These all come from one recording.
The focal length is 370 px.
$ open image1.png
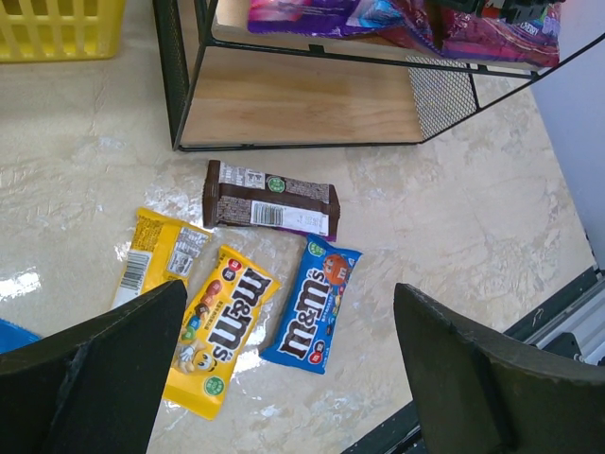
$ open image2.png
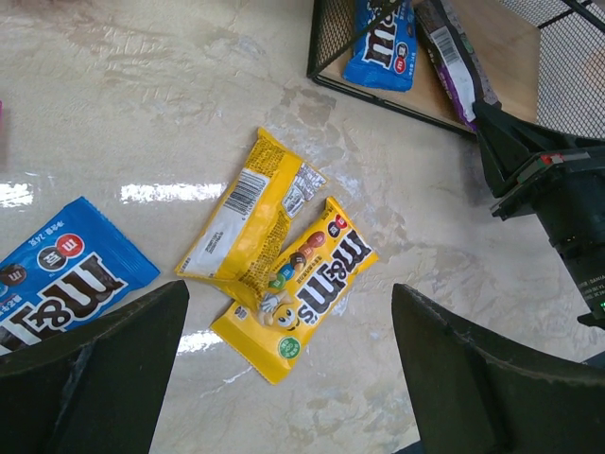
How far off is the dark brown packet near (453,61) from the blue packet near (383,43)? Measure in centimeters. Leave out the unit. 8
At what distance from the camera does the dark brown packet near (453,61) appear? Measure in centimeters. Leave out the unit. 33
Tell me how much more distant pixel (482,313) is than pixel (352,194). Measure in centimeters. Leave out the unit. 8
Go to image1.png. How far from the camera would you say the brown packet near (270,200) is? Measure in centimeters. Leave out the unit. 35
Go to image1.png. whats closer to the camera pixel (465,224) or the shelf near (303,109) shelf near (303,109)
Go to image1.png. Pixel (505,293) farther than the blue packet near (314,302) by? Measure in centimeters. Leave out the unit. 15
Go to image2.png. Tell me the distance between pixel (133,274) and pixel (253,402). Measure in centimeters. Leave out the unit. 13
